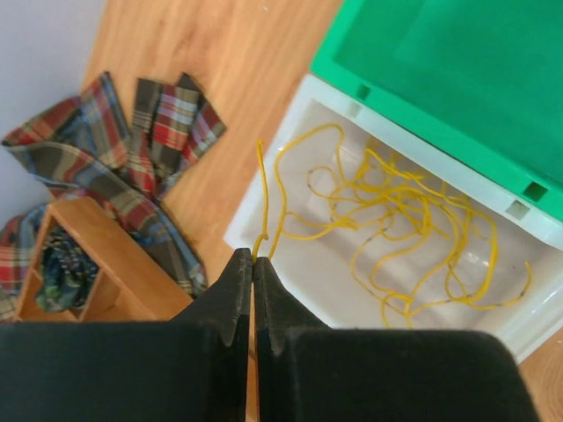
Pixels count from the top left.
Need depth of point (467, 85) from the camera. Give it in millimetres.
240 millimeters
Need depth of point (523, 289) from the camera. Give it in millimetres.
216 millimeters
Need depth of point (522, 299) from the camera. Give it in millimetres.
209 millimeters
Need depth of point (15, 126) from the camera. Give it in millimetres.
414 millimeters
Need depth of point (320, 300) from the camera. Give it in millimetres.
234 millimeters
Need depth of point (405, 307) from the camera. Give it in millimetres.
269 millimeters
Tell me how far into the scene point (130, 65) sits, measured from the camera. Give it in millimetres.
395 millimeters
